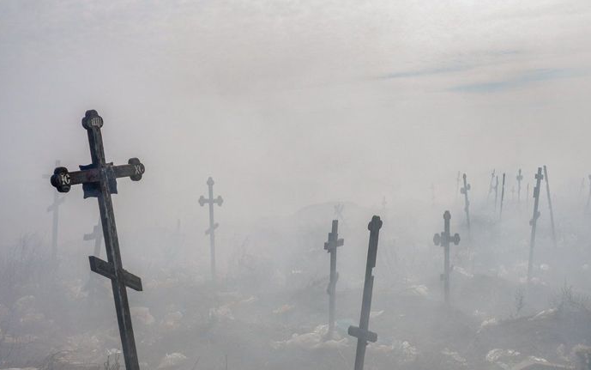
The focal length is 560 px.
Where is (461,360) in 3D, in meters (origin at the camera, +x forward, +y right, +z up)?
(14.55, 4.47, -4.72)

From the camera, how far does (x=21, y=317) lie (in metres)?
18.6

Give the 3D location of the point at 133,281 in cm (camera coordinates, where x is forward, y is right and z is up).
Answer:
(698, -202, -121)

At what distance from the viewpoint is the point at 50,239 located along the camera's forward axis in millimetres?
35124

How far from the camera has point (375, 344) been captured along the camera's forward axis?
15.3 metres

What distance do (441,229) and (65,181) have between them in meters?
34.7

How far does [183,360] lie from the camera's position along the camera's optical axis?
15.6m

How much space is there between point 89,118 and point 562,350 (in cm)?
1411

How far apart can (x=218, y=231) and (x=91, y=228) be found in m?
9.12

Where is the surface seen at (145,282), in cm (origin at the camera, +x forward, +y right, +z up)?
(2460, -658, -429)

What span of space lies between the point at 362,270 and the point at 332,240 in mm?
12248

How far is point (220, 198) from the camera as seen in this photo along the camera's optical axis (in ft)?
81.5

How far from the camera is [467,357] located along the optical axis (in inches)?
594

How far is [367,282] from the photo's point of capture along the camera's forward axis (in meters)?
9.43

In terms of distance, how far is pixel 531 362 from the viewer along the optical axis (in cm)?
1422

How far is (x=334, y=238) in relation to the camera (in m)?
16.2
